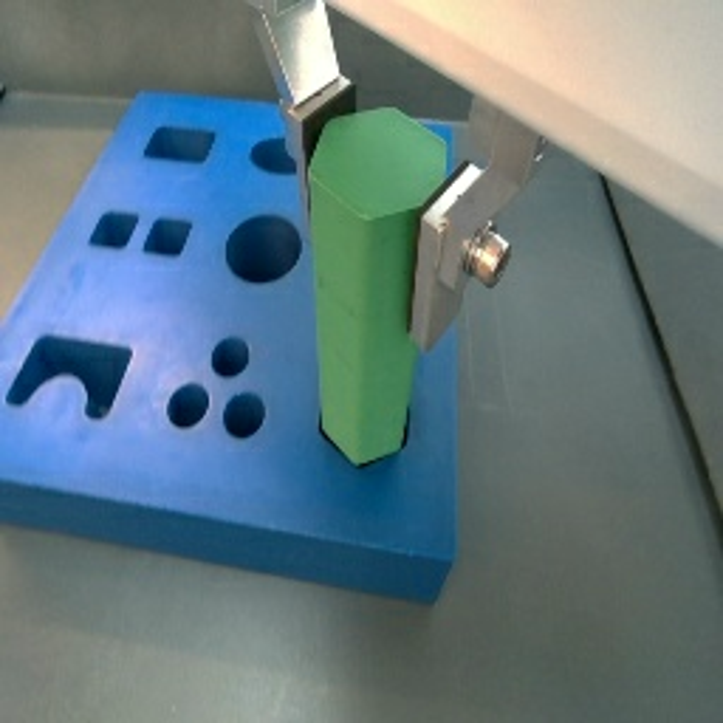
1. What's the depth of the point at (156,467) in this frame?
0.185m
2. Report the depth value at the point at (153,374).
0.207m
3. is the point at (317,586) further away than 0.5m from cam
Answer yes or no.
no
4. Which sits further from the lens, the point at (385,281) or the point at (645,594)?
the point at (645,594)
